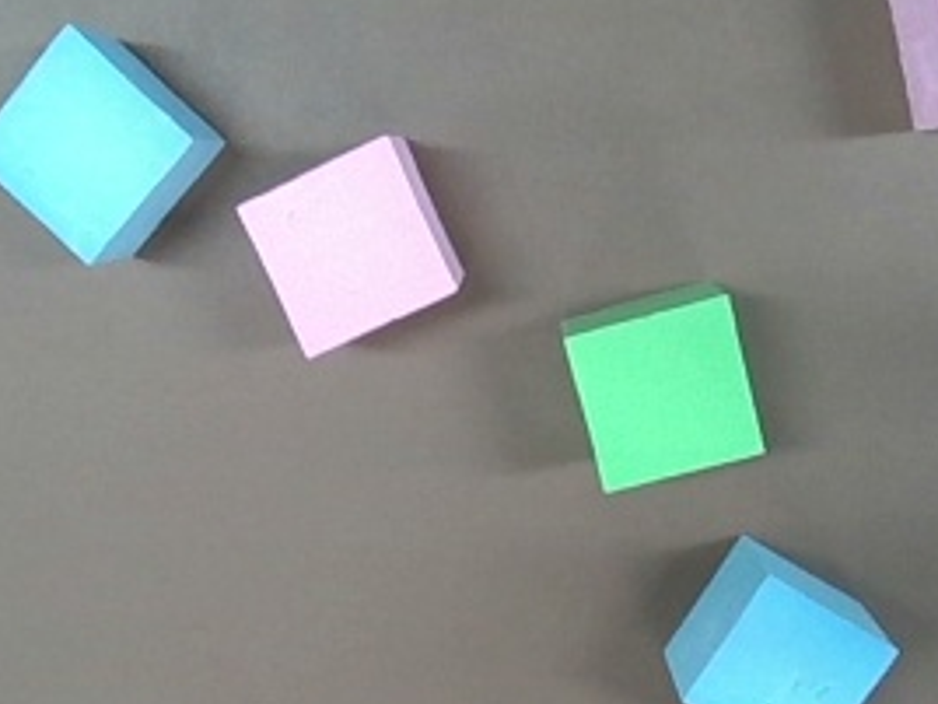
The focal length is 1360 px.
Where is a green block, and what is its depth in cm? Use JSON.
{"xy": [663, 380], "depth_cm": 49.1}
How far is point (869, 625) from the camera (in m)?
0.528
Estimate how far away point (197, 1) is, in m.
0.525
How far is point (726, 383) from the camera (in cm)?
49.0
